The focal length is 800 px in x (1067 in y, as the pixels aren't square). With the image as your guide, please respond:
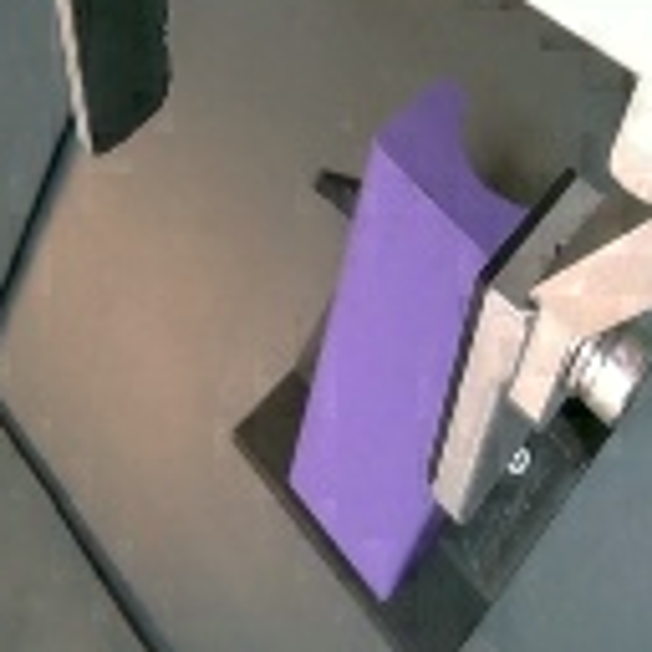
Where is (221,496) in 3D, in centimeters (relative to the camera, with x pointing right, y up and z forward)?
(-5.4, -6.6, 40.4)

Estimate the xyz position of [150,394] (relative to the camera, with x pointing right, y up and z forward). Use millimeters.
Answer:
(-95, -28, 421)

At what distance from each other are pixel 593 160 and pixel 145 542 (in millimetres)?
264

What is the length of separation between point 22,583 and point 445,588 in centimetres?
23.7

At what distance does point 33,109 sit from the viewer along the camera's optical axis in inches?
16.76

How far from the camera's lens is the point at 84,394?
0.44 meters

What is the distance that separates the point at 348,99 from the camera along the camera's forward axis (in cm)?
36.9

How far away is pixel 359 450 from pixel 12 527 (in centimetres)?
24.1

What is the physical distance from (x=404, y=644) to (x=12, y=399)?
270 mm

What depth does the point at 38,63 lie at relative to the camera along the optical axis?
0.42 meters

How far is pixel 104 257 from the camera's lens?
43.2 cm

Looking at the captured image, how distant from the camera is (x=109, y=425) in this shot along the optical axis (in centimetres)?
43.4

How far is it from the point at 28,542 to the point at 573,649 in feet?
0.95

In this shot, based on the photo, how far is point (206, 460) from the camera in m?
0.41

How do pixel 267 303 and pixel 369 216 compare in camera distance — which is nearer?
pixel 369 216

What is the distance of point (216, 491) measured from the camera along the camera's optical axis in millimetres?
405

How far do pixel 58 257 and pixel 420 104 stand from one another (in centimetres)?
27.2

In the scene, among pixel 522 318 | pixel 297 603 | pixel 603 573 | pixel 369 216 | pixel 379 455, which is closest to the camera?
pixel 522 318

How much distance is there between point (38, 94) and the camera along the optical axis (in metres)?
0.42

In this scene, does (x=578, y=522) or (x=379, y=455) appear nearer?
(x=379, y=455)

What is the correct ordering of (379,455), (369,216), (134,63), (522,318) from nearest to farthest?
(522,318)
(134,63)
(369,216)
(379,455)

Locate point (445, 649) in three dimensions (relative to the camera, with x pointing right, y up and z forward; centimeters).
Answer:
(4.9, -10.1, 32.8)

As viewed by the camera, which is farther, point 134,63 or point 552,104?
point 552,104
